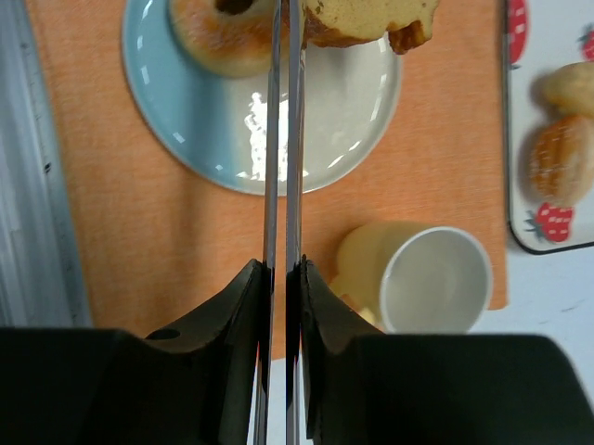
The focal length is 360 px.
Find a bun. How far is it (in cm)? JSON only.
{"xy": [561, 157], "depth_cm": 31.9}
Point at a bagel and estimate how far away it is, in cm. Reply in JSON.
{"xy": [225, 34], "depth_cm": 24.1}
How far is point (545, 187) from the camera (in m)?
0.331
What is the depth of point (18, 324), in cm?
27.1
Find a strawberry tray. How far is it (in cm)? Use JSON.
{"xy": [549, 32], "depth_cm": 34.9}
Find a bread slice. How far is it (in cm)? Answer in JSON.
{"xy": [339, 23], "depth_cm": 19.3}
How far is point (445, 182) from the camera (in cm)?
33.0
